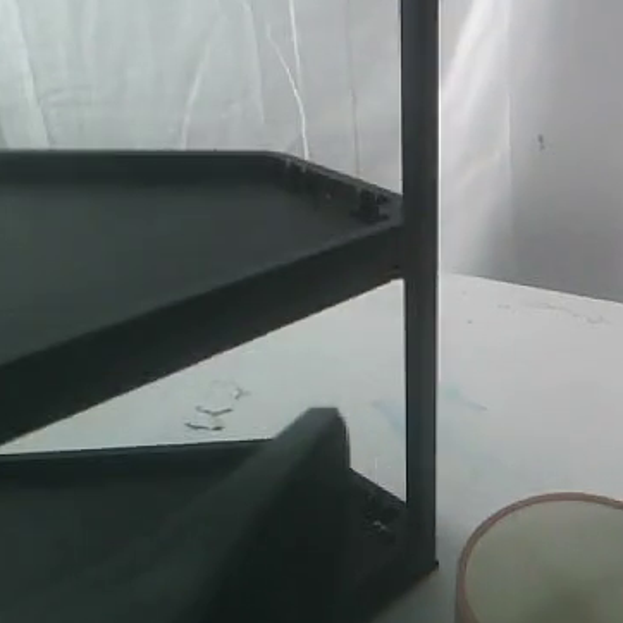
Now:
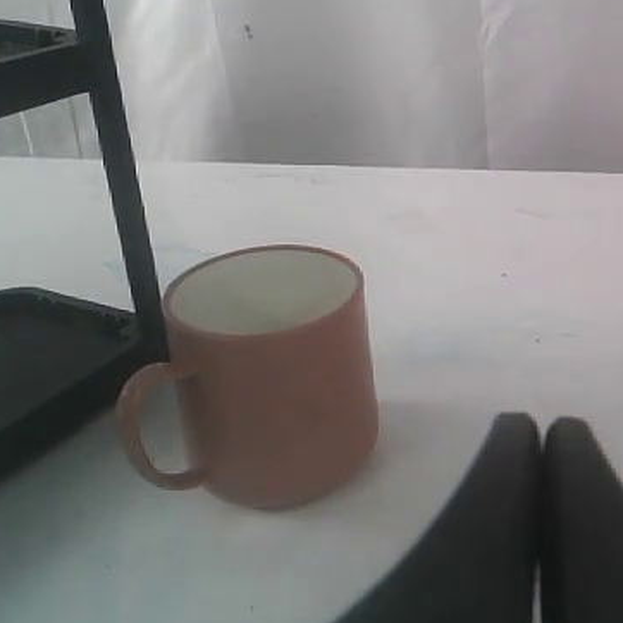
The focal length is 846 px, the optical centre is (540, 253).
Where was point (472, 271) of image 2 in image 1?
out of view
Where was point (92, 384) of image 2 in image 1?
[348, 607]
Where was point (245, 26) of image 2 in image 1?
[539, 136]
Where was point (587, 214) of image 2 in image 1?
out of view
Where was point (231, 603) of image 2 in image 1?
out of view
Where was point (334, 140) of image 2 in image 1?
[609, 262]
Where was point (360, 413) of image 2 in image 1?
out of view
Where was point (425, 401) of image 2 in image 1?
out of view
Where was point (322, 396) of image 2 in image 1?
out of view
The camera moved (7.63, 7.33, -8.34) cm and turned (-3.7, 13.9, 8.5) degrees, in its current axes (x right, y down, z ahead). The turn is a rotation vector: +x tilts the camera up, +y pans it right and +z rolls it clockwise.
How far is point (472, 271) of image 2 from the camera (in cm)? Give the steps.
Same point in image 1: out of view, so can't triangulate
Depth: about 56.5 cm
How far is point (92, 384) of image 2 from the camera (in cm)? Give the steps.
Same point in image 1: (348, 607)
Lens distortion: small
With the camera's turn undone = (348, 607) rotated by (3.7, -13.9, -8.5) degrees = (180, 611)
Shift in y = 611 - 384 = 227 px
Pixels from centre = 611 - 253 = 358 px
Depth = (focal length * move down - pixels from centre * move ahead) / shift = (846 * 7.33 - 358 * (-8.34)) / 227 = (6201.18 - (-2985.72)) / 227 = 9186.9 / 227 = 40.5 cm
